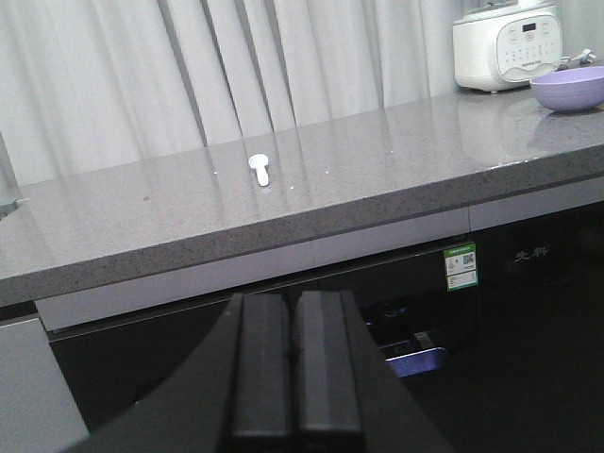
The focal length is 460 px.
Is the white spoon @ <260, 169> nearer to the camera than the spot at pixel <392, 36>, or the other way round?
It looks like the white spoon @ <260, 169> is nearer.
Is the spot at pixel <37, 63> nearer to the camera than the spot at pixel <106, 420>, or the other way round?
It looks like the spot at pixel <106, 420> is nearer.
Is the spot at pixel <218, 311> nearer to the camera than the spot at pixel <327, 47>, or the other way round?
It looks like the spot at pixel <218, 311> is nearer.
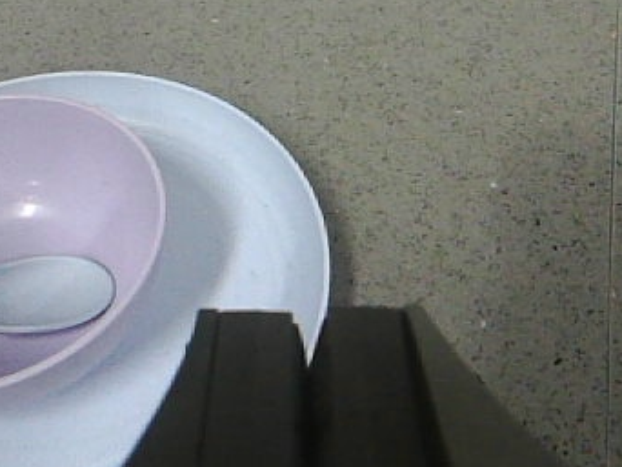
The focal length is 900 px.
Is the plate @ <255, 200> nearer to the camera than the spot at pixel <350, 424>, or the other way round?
It looks like the spot at pixel <350, 424> is nearer.
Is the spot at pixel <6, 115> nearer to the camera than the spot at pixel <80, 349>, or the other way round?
It looks like the spot at pixel <80, 349> is nearer.
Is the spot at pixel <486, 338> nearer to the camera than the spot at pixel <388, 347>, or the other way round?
It looks like the spot at pixel <388, 347> is nearer.
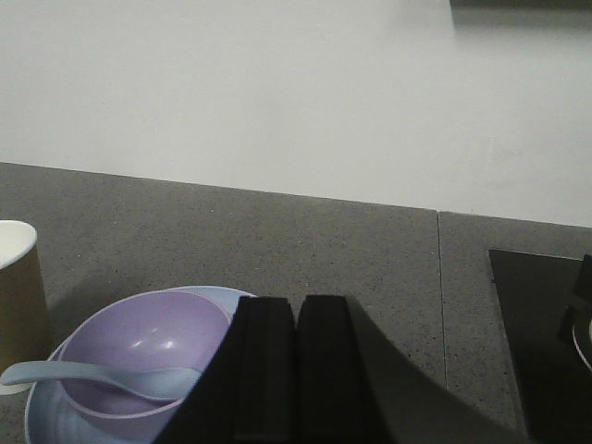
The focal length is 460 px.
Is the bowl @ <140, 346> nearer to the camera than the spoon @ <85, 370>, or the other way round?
It looks like the spoon is nearer.
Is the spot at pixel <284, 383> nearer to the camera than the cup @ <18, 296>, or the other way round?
It looks like the spot at pixel <284, 383> is nearer.
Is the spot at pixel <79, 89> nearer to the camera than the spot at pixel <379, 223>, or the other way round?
It looks like the spot at pixel <379, 223> is nearer.
